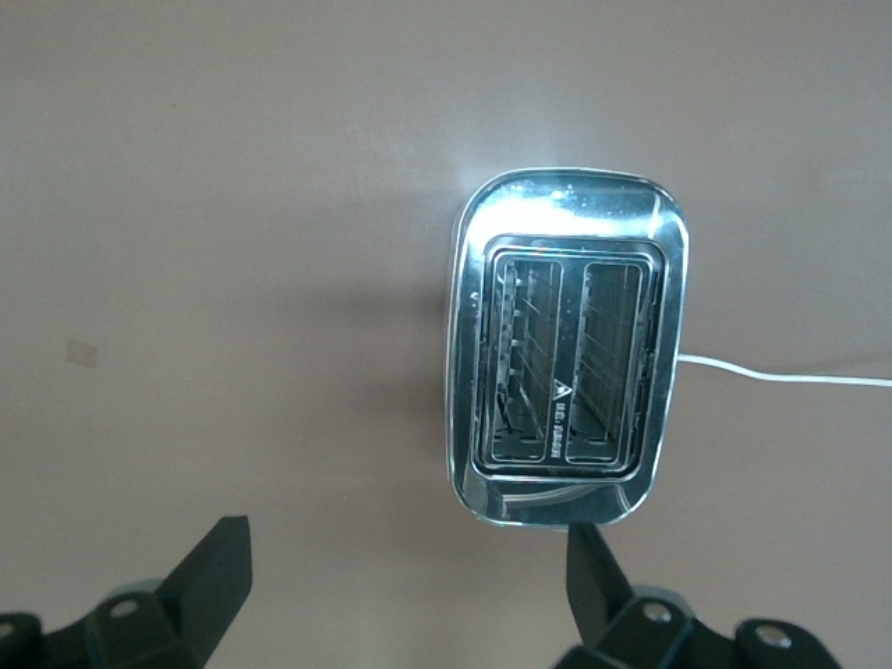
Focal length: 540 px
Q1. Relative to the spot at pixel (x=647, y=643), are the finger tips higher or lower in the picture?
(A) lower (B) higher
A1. (B)

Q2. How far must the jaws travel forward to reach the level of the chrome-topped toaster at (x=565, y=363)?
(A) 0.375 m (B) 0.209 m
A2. (B)

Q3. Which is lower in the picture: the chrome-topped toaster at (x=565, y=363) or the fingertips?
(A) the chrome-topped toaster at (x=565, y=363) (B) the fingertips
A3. (B)

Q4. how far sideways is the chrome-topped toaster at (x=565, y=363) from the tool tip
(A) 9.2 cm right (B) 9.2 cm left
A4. (A)

